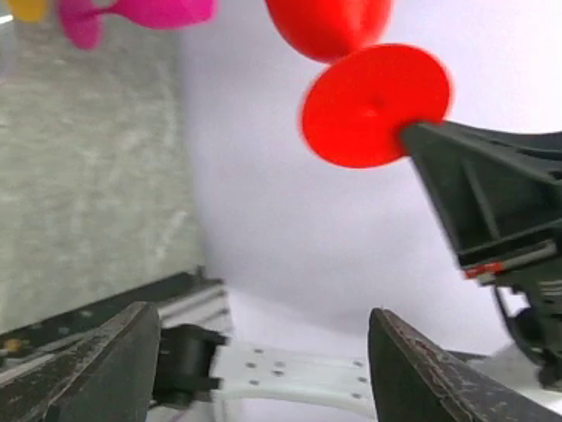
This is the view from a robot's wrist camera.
[request] Report the depth value at pixel (x=436, y=16). Round it.
[reply] Approx. 32 in
[request] What is the true 3D distance from pixel (x=436, y=16) to pixel (x=371, y=153)? Round it.
[reply] Approx. 23 in
[request] Depth reading at pixel (x=278, y=50)? Round it.
[reply] Approx. 36 in
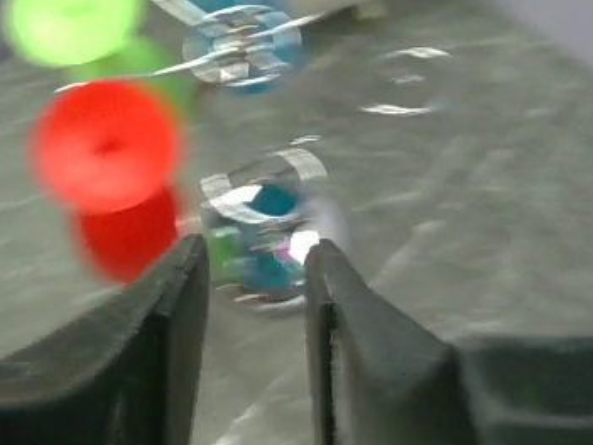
[request] Report the depth value at pixel (x=408, y=258). Round it.
[reply] Approx. 26 in
[request] What is the true 3D distance from pixel (x=151, y=430) to pixel (x=198, y=274)? Round it.
[reply] Approx. 2 in
[request] Depth reading at pixel (x=198, y=274)? Round it.
[reply] Approx. 6 in
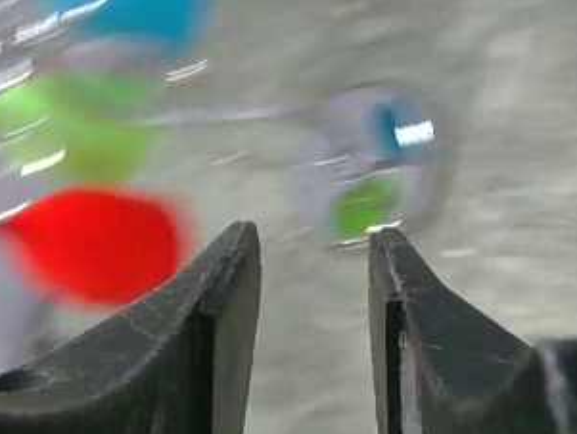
[request] Report the depth value at pixel (x=466, y=73). Round it.
[reply] Approx. 23 in
[request] What is the true 3D distance from pixel (x=547, y=0) to pixel (x=466, y=73)? Round it.
[reply] Approx. 3 in
[request] Depth reading at pixel (x=472, y=225)? Round it.
[reply] Approx. 22 in
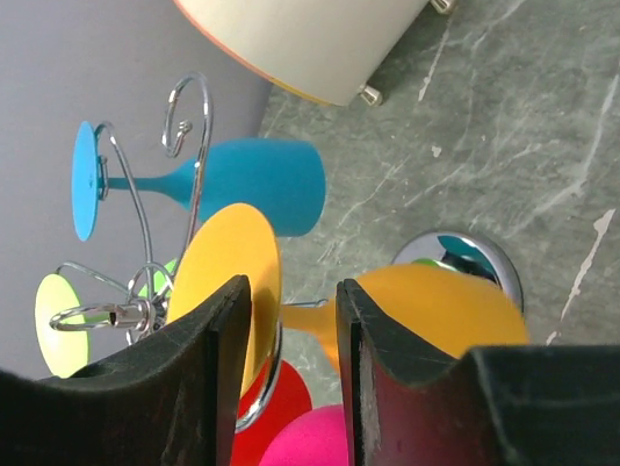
[request] Report the depth value at pixel (x=343, y=464). Round it.
[reply] Approx. 9 in
[request] What is the true 3D distance from pixel (x=343, y=464) to pixel (x=435, y=409)? Round it.
[reply] Approx. 8 in
[request] Depth reading at pixel (x=430, y=359)? Round it.
[reply] Approx. 3 in
